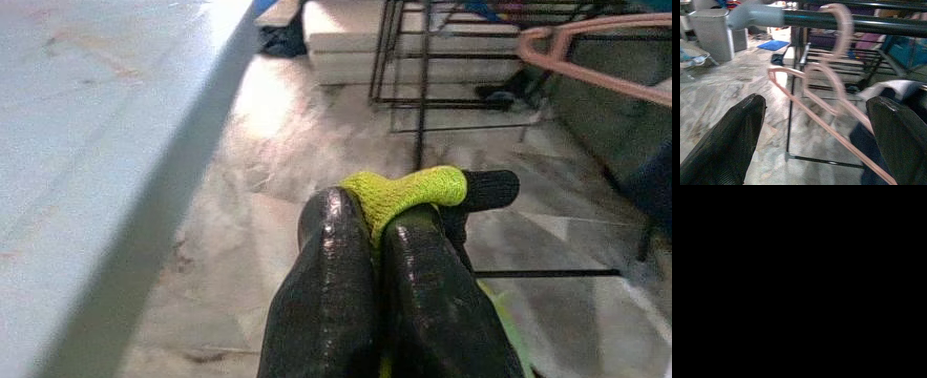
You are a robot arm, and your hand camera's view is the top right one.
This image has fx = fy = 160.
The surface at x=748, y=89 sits 1422 mm from the camera.
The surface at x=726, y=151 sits 61 mm from the camera.
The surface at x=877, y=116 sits 90 mm from the camera.
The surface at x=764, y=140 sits 974 mm from the camera.
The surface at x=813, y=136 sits 1024 mm from the camera.
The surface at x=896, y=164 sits 75 mm from the camera.
